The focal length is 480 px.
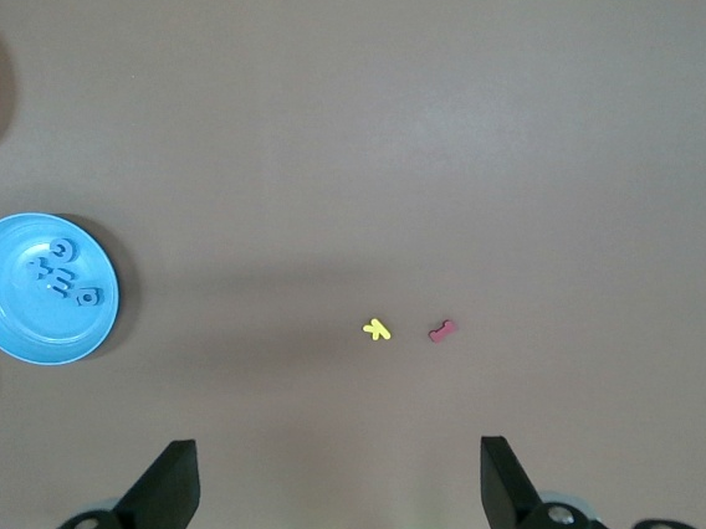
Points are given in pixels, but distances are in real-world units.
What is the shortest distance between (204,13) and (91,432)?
22.71 inches

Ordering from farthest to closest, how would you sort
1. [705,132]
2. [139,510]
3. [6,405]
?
[6,405]
[705,132]
[139,510]

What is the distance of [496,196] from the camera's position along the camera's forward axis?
0.596m

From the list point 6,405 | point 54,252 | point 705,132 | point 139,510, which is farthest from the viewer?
point 6,405

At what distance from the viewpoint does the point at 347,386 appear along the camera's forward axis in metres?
0.646

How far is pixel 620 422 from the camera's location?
635mm

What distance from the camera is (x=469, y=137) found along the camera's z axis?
0.587 meters

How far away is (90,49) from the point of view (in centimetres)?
59.5

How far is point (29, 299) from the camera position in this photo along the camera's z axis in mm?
641

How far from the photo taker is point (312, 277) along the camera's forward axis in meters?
0.625

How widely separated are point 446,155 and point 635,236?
10.32 inches

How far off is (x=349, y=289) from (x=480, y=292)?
0.169m

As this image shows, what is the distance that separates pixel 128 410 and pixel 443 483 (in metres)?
0.448

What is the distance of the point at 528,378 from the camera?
0.631 m

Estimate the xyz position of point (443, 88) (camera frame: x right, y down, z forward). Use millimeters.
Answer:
(109, -213, 580)

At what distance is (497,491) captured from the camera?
0.125 metres

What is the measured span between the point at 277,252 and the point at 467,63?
0.329 metres

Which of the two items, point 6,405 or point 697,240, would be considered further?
point 6,405

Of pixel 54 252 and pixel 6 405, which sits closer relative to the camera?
pixel 54 252

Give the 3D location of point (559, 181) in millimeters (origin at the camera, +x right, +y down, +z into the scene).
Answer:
(258, -103, 589)

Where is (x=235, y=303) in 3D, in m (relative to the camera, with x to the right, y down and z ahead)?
(-0.154, 0.051, 0.636)

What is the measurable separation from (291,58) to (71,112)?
283 mm
